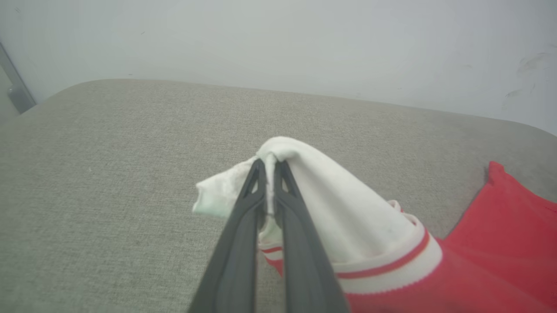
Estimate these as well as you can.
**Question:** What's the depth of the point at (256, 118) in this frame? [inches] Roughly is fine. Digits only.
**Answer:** 13

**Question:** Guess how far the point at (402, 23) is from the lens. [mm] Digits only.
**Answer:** 493

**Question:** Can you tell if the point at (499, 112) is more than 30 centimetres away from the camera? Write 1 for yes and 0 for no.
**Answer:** 1

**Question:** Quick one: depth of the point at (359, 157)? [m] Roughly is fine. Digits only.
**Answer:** 0.27

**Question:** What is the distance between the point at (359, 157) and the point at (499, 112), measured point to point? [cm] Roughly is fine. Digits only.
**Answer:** 72

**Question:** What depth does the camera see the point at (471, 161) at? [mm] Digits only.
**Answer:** 298

